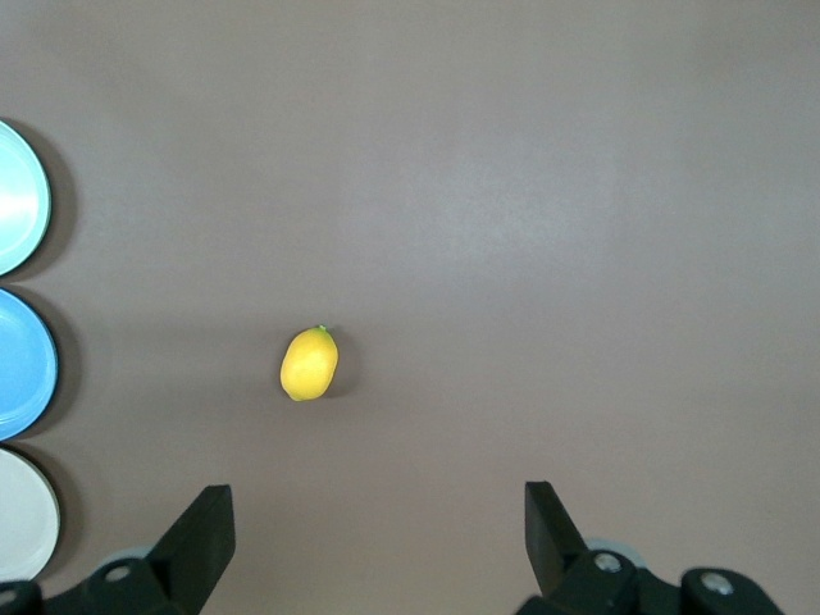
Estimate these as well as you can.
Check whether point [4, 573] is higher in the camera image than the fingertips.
no
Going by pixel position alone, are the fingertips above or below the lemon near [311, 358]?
below
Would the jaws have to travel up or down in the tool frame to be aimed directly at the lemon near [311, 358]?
down
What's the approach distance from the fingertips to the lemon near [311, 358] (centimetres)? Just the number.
39.3
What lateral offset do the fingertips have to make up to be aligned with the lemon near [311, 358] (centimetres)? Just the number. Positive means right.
-9.9
